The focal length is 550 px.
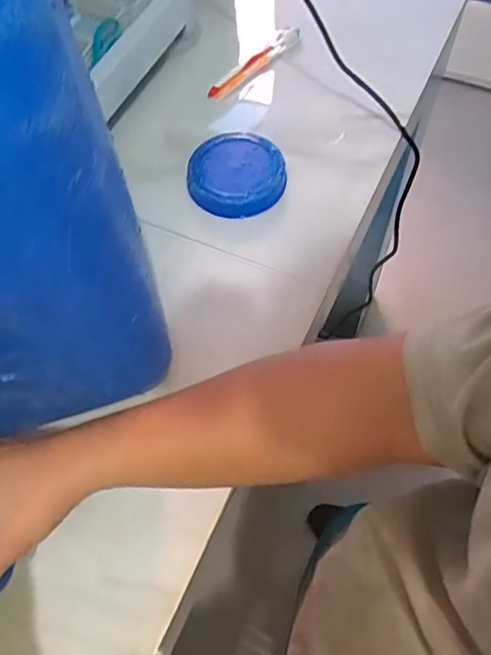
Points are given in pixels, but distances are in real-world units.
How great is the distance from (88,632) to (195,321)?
1.047 ft

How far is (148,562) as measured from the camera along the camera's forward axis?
0.497m

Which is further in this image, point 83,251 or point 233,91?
point 233,91

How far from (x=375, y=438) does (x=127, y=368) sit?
23.0 cm

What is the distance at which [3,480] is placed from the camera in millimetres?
348

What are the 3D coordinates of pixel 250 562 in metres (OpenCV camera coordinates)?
(0.010, 0.574, 1.345)

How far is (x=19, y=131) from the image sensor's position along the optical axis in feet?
0.826

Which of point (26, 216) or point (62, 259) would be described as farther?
point (62, 259)

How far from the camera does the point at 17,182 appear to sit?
27.0 centimetres

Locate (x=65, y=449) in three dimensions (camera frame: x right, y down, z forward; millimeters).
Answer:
(-118, 79, 353)

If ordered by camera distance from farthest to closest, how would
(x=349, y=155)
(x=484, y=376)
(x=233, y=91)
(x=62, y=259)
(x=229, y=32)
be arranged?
1. (x=229, y=32)
2. (x=233, y=91)
3. (x=349, y=155)
4. (x=62, y=259)
5. (x=484, y=376)

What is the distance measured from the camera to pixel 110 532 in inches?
19.94

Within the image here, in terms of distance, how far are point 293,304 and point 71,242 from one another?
0.339 m

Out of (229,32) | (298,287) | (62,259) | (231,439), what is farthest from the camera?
(229,32)

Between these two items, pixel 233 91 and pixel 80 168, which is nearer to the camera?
pixel 80 168

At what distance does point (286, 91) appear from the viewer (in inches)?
31.91

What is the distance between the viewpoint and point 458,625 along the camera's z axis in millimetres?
279

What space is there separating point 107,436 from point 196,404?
6.3cm

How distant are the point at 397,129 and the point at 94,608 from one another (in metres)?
0.634

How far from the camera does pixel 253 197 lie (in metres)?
0.641

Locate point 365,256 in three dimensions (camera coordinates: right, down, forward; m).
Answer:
(0.189, -0.113, 0.875)

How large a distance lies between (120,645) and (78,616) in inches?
1.74

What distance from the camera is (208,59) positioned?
1.014 metres
